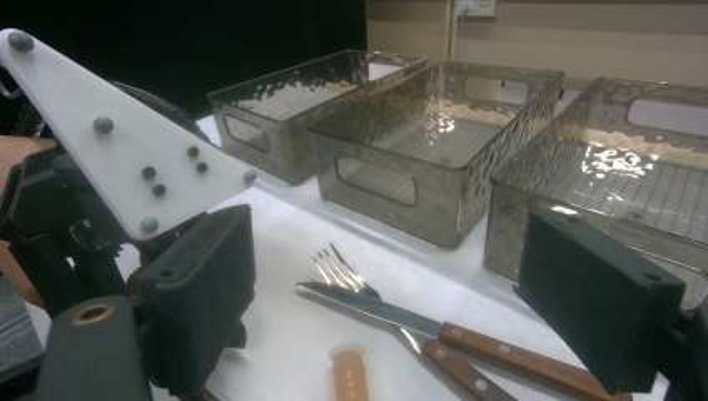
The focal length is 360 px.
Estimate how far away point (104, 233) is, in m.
0.157
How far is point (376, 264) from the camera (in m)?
0.287
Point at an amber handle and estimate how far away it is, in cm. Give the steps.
Pixel: (561, 376)
Endpoints: (531, 380), (539, 355)
Size in the image = √((539 − 531)² + (380 − 355)²) = 26 px
Physical size ≈ 1.4 cm
Depth = focal length × physical size ÷ size in the image = 360 × 1.4 ÷ 26 = 19.4 cm
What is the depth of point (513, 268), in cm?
25.4
